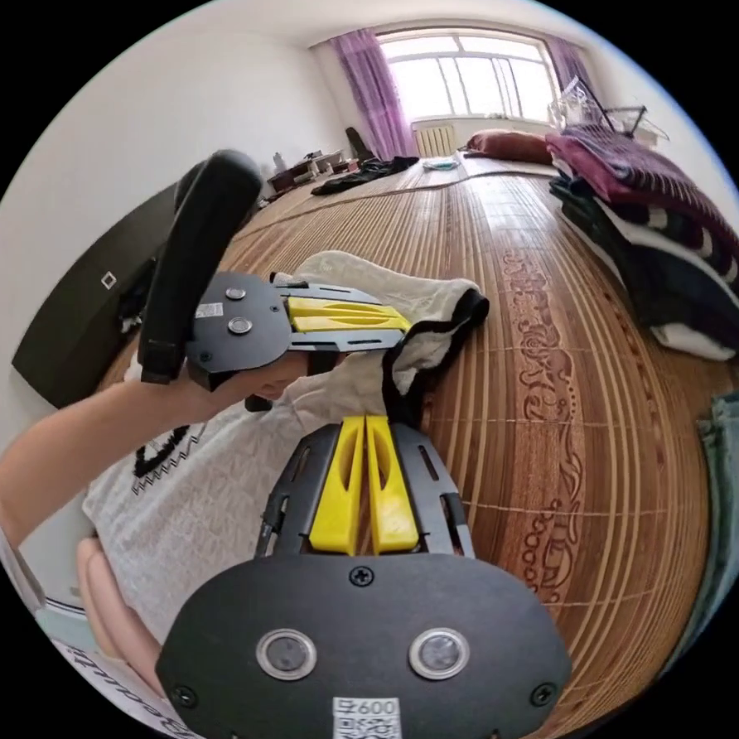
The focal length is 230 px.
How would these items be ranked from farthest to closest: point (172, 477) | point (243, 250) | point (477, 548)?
point (243, 250) > point (172, 477) > point (477, 548)

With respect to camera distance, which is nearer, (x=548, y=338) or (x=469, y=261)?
(x=548, y=338)

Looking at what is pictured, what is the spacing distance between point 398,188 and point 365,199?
0.13 m

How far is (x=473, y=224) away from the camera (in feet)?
1.26

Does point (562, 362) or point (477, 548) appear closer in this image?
point (477, 548)

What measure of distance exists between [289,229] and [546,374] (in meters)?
0.88

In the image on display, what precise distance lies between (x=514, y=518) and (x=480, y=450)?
6.3 centimetres

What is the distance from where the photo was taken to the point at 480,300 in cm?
23.4

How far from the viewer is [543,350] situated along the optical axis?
0.20 m

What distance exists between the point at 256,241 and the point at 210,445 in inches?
33.59

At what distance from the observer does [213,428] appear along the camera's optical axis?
0.28 m

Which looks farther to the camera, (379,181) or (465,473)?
(379,181)

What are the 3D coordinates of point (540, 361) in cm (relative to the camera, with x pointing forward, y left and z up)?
(19.2, -16.7, 1.1)

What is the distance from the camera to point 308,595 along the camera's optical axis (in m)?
0.03

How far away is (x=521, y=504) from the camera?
0.444 ft

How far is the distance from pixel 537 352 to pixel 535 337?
0.02 meters

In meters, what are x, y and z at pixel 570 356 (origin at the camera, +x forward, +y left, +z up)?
(0.179, -0.198, 0.017)

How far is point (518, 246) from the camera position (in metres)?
0.30

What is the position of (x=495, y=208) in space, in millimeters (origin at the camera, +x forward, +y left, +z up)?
(394, -267, 351)

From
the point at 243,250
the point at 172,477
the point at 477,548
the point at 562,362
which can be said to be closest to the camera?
the point at 477,548

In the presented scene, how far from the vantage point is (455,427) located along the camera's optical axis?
0.645ft

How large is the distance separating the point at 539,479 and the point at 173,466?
463 mm

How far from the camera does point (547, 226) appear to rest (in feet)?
1.00
